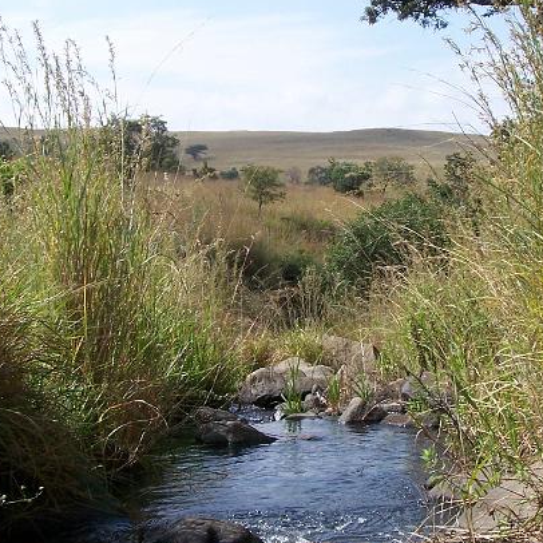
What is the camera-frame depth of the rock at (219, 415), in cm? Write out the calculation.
Edge pixels: (192, 417), (236, 414)
Actual span across the view ~ 34.2 cm
Span in the image = sqrt((236 - 192)**2 + (417 - 414)**2) = 44 px
Focal length ~ 1060 px
Depth = focal length * actual span / span in the image = 1060 * 34.2 / 44 = 823.9 cm
